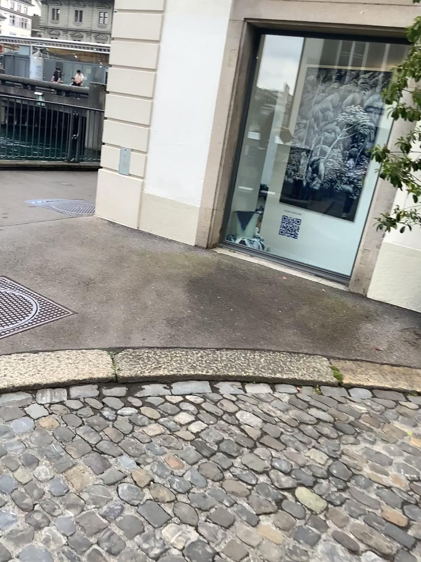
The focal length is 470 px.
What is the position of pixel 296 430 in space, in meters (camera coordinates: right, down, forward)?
(0.43, 0.78, 2.33)

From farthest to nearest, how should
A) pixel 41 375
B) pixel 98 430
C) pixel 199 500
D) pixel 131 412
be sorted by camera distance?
1. pixel 41 375
2. pixel 131 412
3. pixel 98 430
4. pixel 199 500

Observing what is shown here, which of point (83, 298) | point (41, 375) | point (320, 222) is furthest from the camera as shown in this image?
point (320, 222)

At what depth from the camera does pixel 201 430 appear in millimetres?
2232

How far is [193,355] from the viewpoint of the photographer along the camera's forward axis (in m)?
2.89

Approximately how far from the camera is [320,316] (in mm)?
3664

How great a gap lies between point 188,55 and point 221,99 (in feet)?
1.94

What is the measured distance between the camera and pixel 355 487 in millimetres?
1988

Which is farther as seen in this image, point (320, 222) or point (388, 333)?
point (320, 222)

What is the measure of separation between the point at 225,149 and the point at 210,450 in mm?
3323

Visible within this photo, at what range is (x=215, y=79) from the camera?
4.53 metres

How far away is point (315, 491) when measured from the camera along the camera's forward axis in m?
1.94

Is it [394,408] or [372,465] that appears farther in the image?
[394,408]

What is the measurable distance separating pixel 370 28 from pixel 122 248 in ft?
9.50

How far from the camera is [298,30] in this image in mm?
4184

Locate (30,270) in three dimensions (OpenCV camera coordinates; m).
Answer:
(-1.42, -0.04, 3.71)

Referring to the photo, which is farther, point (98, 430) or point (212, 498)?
point (98, 430)

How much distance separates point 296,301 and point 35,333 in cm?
207

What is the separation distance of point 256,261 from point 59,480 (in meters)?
3.22

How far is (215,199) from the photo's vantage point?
4.84 m

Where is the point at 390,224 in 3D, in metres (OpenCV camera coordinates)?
(1.22, -0.34, 3.14)

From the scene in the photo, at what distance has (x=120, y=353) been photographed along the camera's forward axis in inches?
109

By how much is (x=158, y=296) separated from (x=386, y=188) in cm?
214
